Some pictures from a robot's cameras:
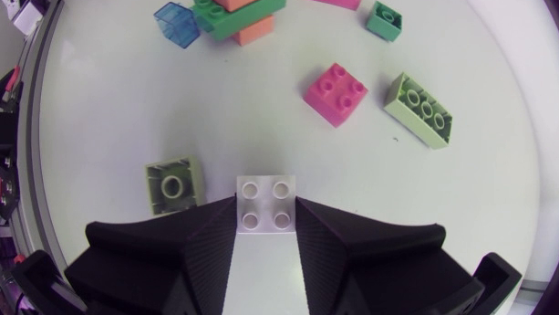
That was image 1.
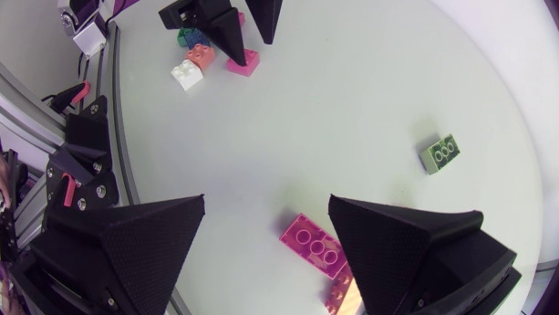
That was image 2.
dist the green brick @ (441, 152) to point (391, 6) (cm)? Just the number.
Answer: 38.6
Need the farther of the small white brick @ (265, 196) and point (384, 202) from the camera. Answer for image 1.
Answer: point (384, 202)
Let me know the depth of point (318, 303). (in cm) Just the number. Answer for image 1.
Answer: 6.6
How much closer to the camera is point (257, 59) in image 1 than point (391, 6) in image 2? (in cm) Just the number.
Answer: 19.7
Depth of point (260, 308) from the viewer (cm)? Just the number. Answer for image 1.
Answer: 11.8
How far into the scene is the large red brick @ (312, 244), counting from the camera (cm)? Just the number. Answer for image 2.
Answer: 17.3
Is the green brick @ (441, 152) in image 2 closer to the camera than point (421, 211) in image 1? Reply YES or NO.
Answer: NO.
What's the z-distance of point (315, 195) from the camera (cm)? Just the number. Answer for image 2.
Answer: 20.6
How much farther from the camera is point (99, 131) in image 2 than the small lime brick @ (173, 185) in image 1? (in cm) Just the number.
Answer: 5.7
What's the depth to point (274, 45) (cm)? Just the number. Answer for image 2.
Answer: 27.3
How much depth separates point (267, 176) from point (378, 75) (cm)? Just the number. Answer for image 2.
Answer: 4.8
